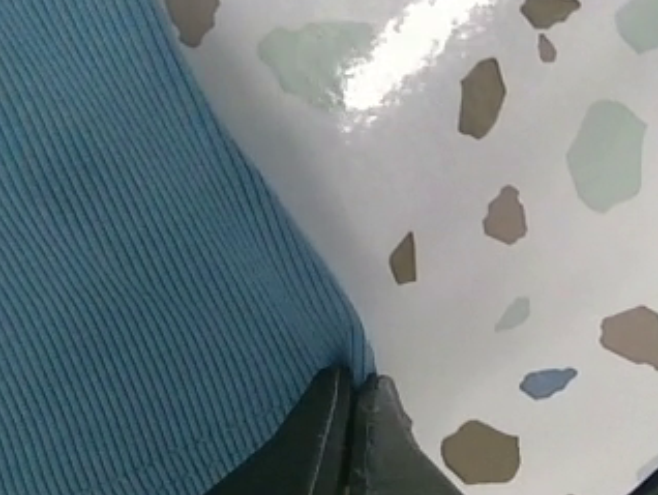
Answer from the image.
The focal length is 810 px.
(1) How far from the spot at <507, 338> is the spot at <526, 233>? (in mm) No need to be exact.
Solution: 22 millimetres
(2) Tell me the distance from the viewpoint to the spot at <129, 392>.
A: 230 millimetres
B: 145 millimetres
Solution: B
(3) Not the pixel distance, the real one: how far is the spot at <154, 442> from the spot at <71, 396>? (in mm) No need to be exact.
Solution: 16 millimetres
